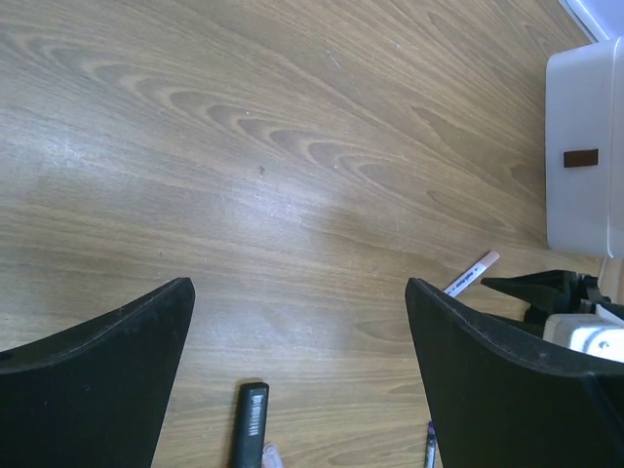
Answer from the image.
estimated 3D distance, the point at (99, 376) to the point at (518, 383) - 9 centimetres
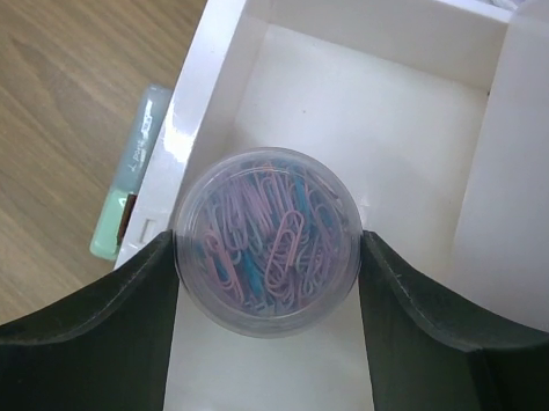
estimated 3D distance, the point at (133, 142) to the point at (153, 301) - 21 centimetres
